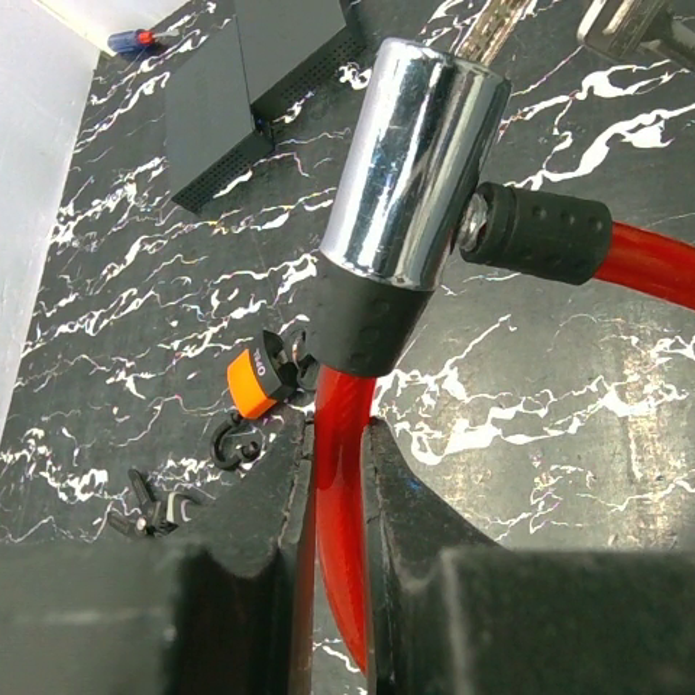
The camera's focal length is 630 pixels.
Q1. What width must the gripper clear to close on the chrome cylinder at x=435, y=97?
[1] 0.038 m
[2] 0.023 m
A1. 2

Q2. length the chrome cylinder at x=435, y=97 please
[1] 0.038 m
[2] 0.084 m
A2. 1

